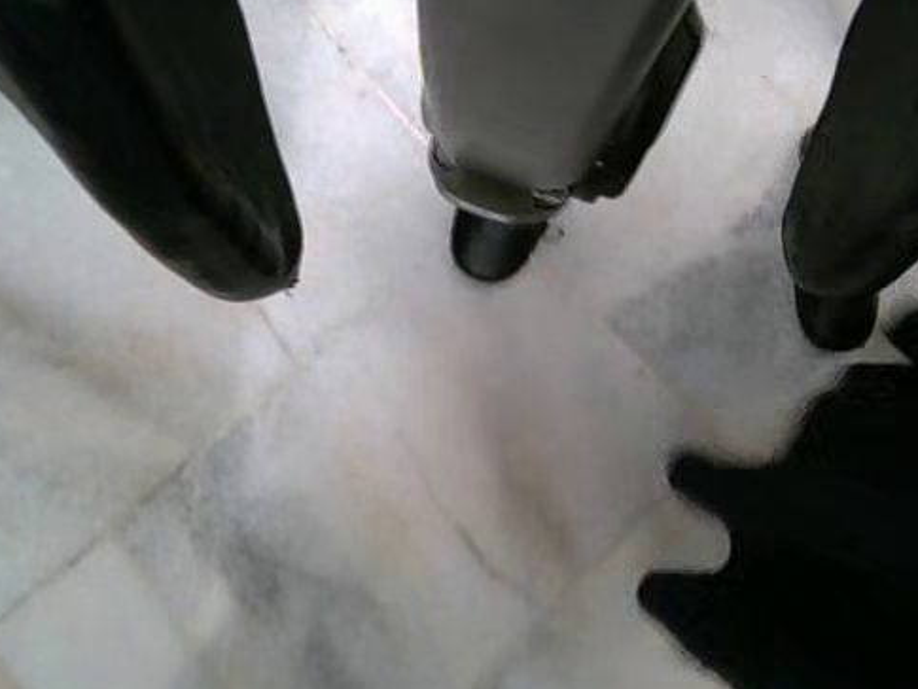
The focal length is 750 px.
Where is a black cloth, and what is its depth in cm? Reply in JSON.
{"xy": [163, 123], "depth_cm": 6.4}
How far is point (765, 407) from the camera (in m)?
0.631
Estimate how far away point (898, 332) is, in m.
0.631
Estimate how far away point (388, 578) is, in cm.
59.1
